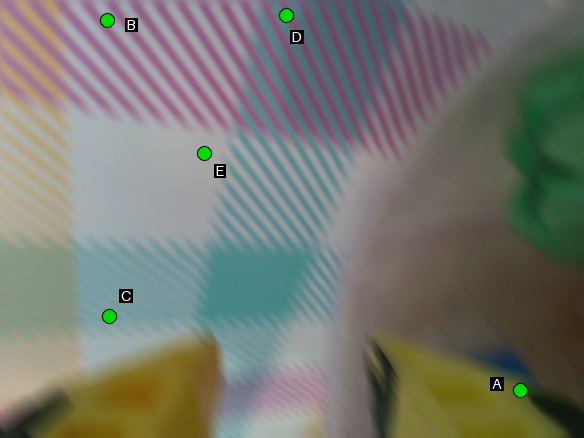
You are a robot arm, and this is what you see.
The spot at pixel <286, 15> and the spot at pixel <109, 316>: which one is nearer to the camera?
spot at pixel <286, 15>
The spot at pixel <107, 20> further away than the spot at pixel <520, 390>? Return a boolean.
True
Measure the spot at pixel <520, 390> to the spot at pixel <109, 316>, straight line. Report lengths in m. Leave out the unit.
0.275
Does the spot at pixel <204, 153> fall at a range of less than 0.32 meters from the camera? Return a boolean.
True
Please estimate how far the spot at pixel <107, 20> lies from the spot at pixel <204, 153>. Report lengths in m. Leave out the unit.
0.081
